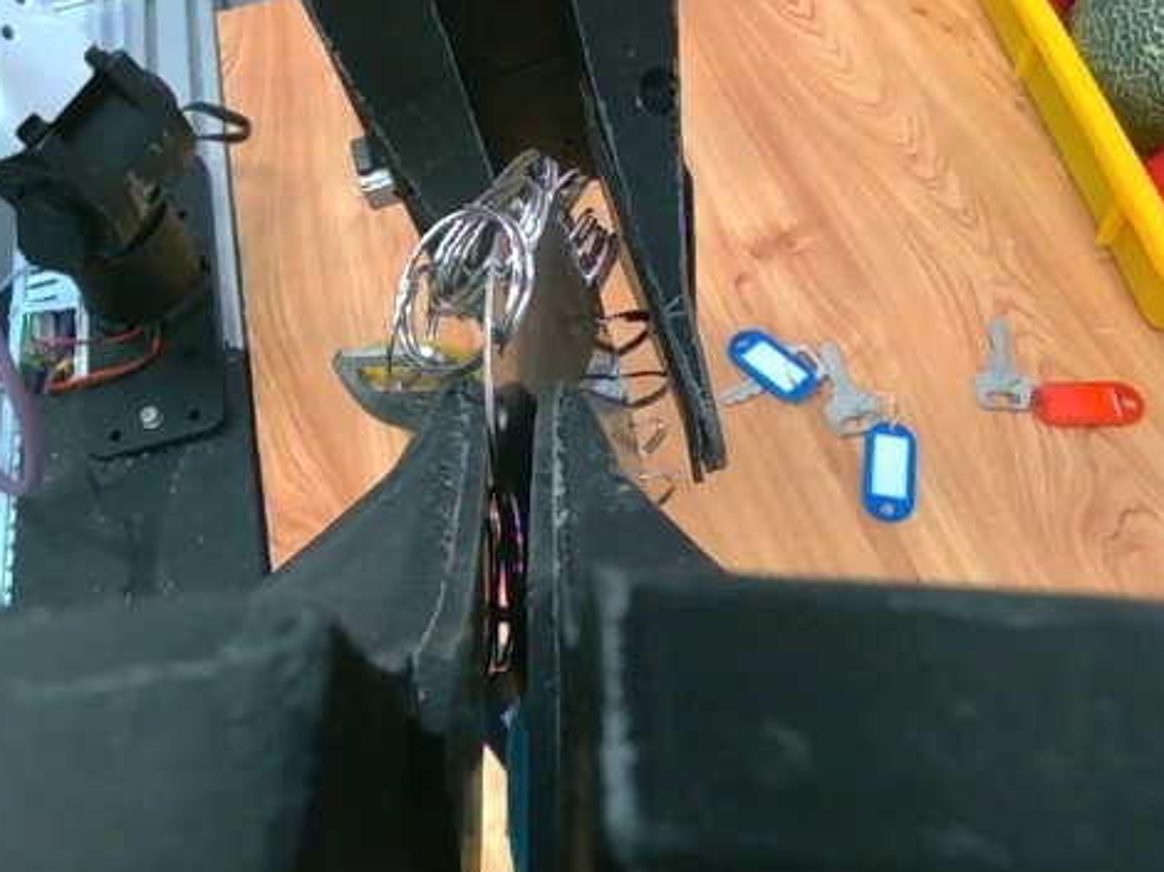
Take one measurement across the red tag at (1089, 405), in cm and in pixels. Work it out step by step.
True span: about 4.8 cm
Endpoints: (1033, 405), (1142, 405)
Apparent span = 1142 - 1033 = 109 px
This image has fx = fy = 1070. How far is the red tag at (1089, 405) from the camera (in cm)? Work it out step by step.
Depth = focal length * true span / apparent span = 1070 * 4.8 / 109 = 47.1 cm
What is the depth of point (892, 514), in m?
0.461
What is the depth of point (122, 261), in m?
0.515
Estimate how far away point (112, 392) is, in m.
0.543
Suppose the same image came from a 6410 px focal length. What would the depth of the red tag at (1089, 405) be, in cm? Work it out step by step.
Depth = focal length * true span / apparent span = 6410 * 4.8 / 109 = 282.3 cm
